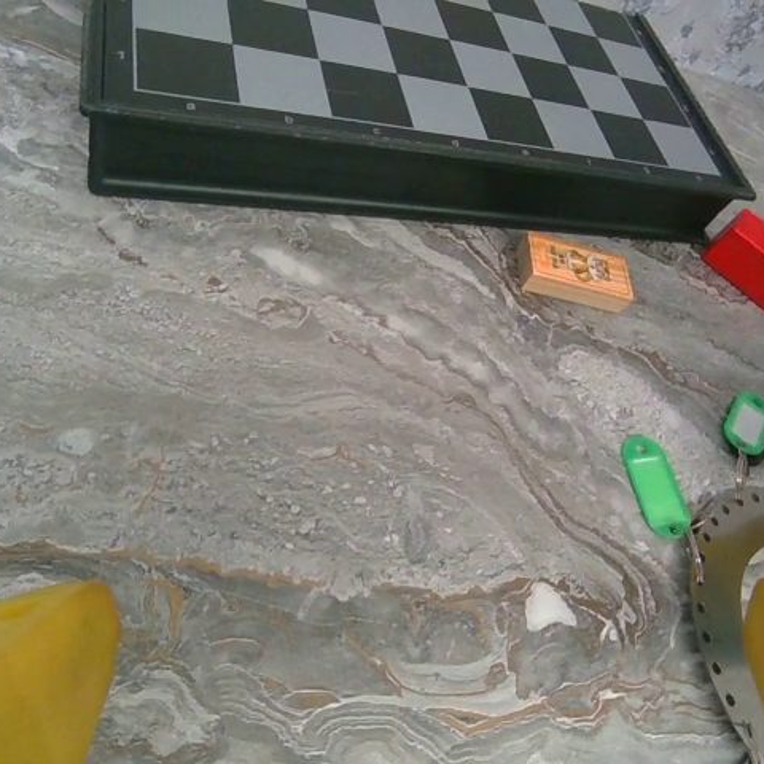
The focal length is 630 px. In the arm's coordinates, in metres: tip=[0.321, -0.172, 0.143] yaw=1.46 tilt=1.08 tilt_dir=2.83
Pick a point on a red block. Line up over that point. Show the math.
Red block: at (750, 253)
Going straight down, the gripper lands at: (282, 713)
Error right in the picture ≈ 0.240 m
Error up in the picture ≈ 0.251 m
Picture right, in the arm's axes = (cos(yaw), sin(yaw)) = (cos(1.46), sin(1.46)) = (0.111, 0.994)
Picture up, in the arm's axes = (-sin(yaw), cos(yaw)) = (-0.994, 0.111)
Move = error right × picture right + error up × picture up = 0.240 × (0.111, 0.994) + 0.251 × (-0.994, 0.111) = (-0.223, 0.266) m
New position = tip + move = (0.321, -0.172) + (-0.223, 0.266) = (0.098, 0.094) m
Distance to move = √((-0.223)² + 0.266²) = 0.347 m
Lined up before the move (within 0.02 m)? 0.347 ≥ 0.02, so no
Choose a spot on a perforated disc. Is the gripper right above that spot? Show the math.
Perforated disc: at (756, 521)
Going straight down, the gripper lands at: (282, 713)
Error right in the picture ≈ 0.210 m
Error up in the picture ≈ 0.089 m
Picture right, in the arm's axes = (cos(yaw), sin(yaw)) = (cos(1.46), sin(1.46)) = (0.111, 0.994)
Picture up, in the arm's axes = (-sin(yaw), cos(yaw)) = (-0.994, 0.111)
Move = error right × picture right + error up × picture up = 0.210 × (0.111, 0.994) + 0.089 × (-0.994, 0.111) = (-0.065, 0.219) m
New position = tip + move = (0.321, -0.172) + (-0.065, 0.219) = (0.256, 0.047) m
Distance to move = √((-0.065)² + 0.219²) = 0.228 m
Lined up (within 0.02 m)? 0.228 ≥ 0.02, so no
